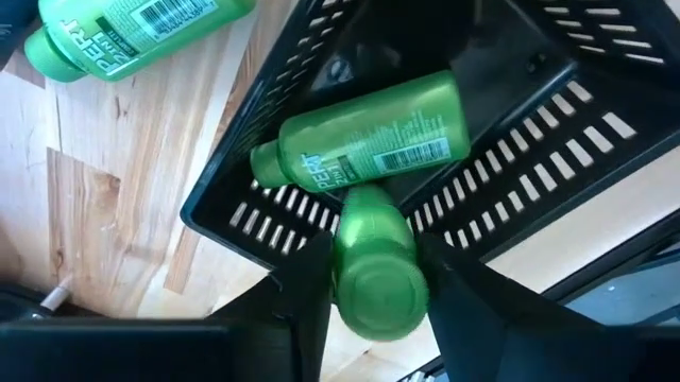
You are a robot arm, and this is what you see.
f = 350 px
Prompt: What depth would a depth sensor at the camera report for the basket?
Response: 138 mm

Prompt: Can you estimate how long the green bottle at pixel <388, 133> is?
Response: 92 mm

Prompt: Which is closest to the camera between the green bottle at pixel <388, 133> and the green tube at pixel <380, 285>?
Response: the green tube

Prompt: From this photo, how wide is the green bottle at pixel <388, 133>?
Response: 36 mm

